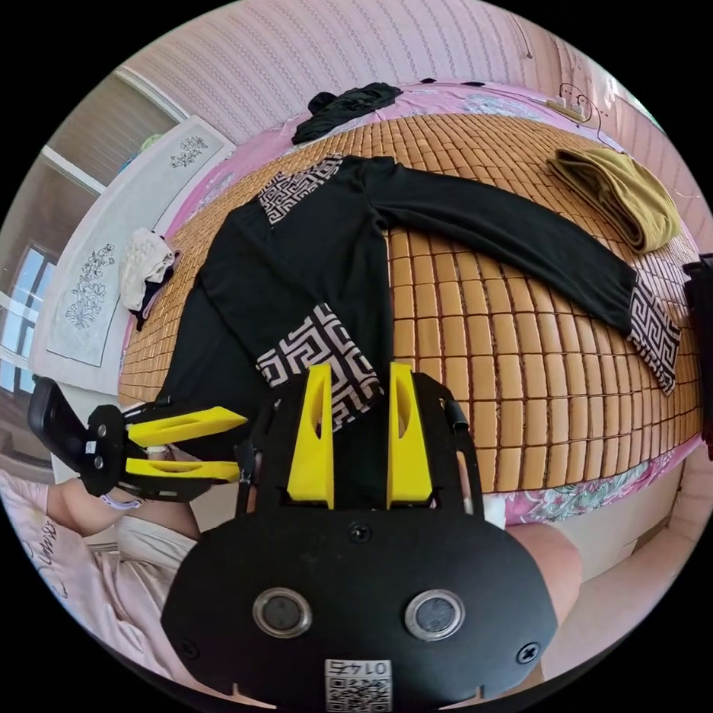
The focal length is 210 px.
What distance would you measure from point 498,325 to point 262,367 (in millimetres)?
242

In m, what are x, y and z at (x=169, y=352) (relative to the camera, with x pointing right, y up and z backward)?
(-0.390, 0.012, -0.345)

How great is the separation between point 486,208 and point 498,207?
0.056 feet

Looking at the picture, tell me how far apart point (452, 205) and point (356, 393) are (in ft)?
0.77

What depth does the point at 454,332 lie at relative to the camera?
0.17 metres

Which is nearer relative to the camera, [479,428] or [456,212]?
[479,428]

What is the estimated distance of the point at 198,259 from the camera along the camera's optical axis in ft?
1.35

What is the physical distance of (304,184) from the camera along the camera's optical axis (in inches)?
12.49

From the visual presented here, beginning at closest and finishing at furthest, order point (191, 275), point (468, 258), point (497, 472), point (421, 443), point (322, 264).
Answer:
point (421, 443) → point (497, 472) → point (468, 258) → point (322, 264) → point (191, 275)

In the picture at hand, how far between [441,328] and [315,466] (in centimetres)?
15.6

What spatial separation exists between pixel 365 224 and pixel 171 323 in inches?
17.95

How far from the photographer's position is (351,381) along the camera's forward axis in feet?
0.61

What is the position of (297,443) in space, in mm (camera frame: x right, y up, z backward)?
(-22, -31, -72)

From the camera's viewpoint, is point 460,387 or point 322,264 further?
point 322,264

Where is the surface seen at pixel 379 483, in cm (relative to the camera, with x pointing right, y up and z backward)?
(1.9, -10.4, -15.7)

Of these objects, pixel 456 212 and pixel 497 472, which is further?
pixel 456 212

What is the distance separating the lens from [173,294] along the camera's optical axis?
0.43 m

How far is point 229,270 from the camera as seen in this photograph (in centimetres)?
30.9

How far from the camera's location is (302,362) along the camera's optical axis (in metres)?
0.21

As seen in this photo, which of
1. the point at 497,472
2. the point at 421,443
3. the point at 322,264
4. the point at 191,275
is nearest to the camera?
the point at 421,443

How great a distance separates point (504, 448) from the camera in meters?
0.13

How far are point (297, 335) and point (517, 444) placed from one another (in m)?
0.23

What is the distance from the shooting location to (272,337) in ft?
0.78
